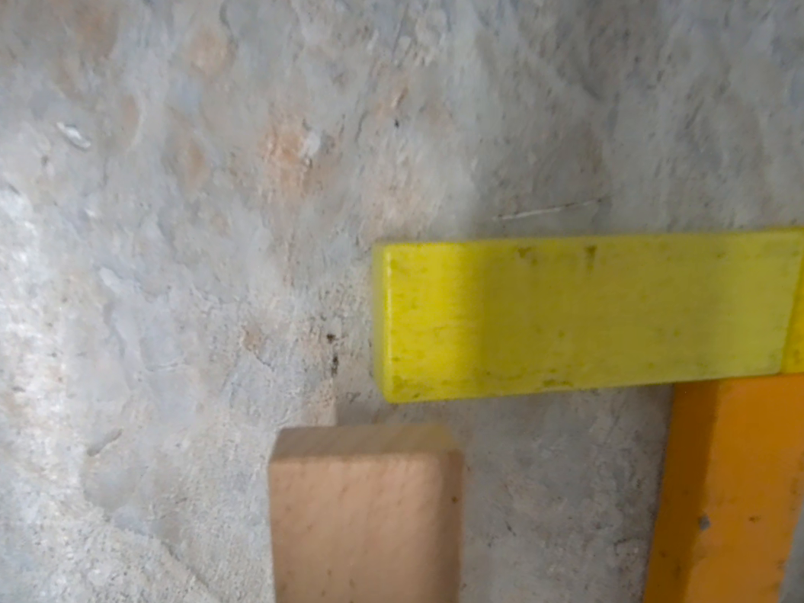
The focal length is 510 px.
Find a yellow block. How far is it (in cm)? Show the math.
Pixel: (499, 316)
Opposite edges: (373, 324), (790, 306)
Span in the image = sqrt((790 - 373)**2 + (324 - 306)**2) = 417 px
Real span ~ 9.2 cm
Depth = focal length * real span / span in the image = 510 * 9.2 / 417 = 11.3 cm
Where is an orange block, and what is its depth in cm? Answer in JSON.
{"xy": [743, 424], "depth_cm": 11.8}
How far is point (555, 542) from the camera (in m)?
0.137
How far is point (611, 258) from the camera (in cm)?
10.4
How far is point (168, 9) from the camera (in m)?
0.096
